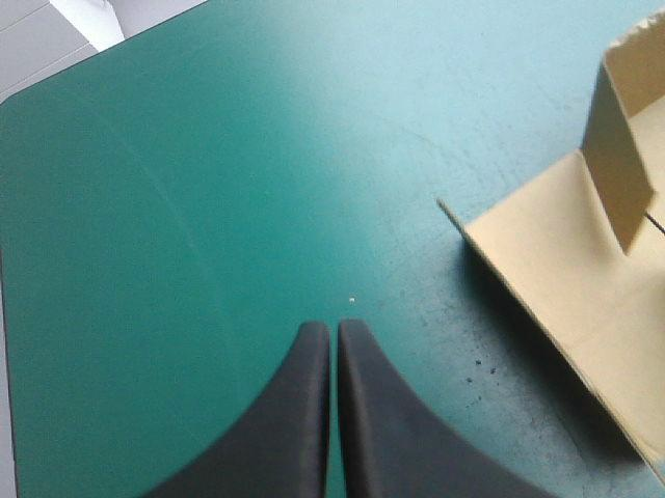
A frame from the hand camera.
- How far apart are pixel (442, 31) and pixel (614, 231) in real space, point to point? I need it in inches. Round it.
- 8 in
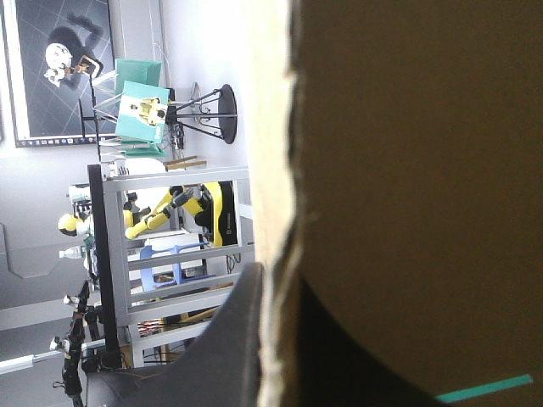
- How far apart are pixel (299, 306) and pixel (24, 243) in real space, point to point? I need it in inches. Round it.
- 194 in
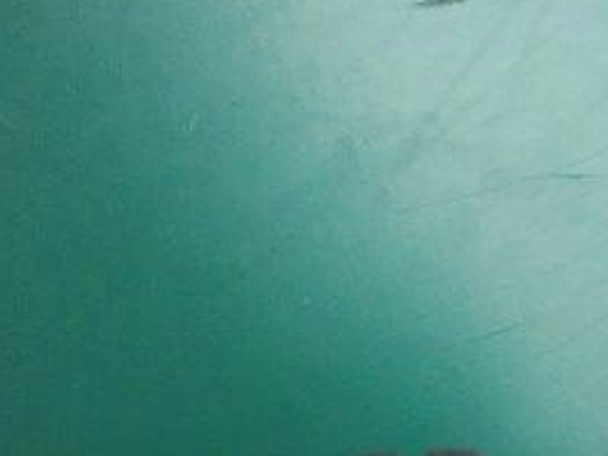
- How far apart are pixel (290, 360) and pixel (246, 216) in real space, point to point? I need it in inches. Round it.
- 1 in
